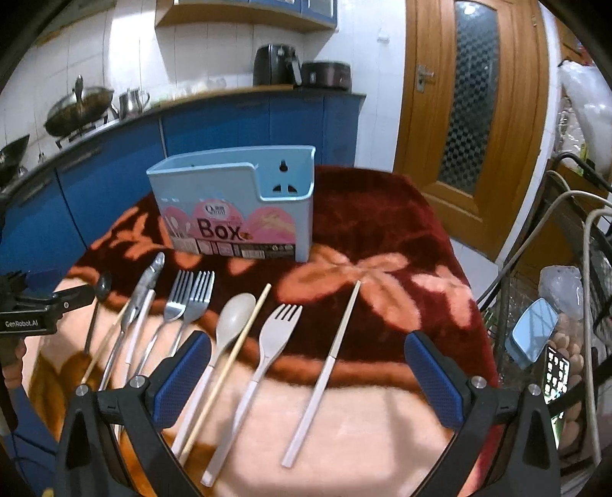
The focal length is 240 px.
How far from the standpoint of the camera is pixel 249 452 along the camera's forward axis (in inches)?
4.51

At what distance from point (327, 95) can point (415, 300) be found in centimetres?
124.6

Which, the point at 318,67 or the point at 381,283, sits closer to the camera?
the point at 381,283

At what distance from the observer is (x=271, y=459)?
4.40 inches

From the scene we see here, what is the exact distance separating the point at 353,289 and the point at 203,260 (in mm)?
171

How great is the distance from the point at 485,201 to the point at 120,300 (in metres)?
1.59

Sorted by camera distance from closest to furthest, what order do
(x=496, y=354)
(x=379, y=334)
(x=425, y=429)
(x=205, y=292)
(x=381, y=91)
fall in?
(x=425, y=429)
(x=379, y=334)
(x=205, y=292)
(x=496, y=354)
(x=381, y=91)

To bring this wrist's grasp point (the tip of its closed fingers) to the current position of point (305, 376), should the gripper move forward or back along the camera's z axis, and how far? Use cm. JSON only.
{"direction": "forward", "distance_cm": 3.0}

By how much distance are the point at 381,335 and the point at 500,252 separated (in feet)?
4.92

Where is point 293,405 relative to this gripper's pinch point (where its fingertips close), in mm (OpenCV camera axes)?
(-10, 61, 12)

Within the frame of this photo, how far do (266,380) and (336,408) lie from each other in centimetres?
5.5

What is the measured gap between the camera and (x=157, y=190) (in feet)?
0.72

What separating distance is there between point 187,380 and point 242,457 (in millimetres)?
87

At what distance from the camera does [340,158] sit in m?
1.41

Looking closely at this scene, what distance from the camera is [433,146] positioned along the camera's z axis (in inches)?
44.28

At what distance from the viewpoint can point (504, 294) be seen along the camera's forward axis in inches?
12.91

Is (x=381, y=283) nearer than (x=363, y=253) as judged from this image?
Yes

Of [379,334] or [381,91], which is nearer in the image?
[379,334]

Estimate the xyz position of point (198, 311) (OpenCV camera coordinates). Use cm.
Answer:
(-10.1, 4.3, 20.1)

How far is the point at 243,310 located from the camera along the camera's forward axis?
0.643 ft

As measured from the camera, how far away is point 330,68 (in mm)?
1007

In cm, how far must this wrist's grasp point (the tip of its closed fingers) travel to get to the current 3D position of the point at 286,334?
5.5

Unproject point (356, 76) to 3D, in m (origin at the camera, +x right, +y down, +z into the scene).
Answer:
(0.325, -1.240, 1.143)

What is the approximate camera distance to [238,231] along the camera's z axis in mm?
238

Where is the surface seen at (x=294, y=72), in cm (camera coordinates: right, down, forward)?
(-6.3, -98.6, 90.1)

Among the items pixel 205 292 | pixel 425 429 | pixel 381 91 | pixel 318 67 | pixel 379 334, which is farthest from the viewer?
pixel 381 91

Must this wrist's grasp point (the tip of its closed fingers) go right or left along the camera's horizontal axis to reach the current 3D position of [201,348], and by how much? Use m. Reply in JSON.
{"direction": "left", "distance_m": 0.049}
